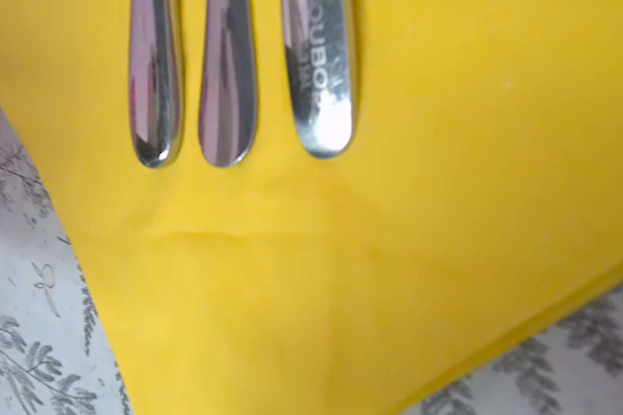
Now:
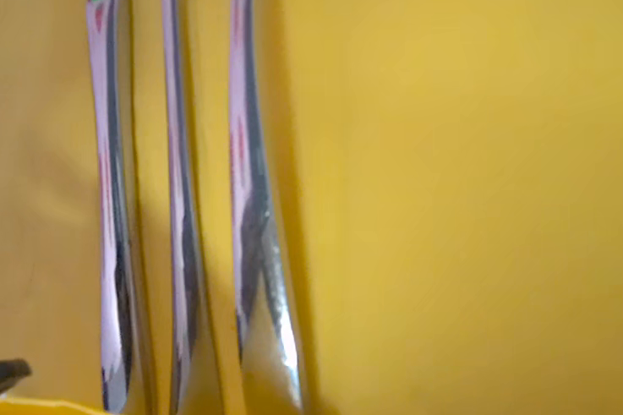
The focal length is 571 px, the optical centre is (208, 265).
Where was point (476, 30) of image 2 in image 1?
out of view
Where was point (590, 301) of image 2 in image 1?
out of view
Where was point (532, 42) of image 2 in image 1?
out of view
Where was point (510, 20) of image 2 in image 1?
out of view
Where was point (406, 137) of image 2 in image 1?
out of view
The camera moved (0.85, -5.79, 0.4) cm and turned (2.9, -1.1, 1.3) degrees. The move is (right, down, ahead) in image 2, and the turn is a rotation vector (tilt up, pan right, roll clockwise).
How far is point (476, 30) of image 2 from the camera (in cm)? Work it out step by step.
Same point in image 1: out of view, so can't triangulate
Depth by eye: about 6.9 cm
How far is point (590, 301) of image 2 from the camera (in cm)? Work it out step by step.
Same point in image 1: out of view, so can't triangulate
Depth by eye: about 6.4 cm
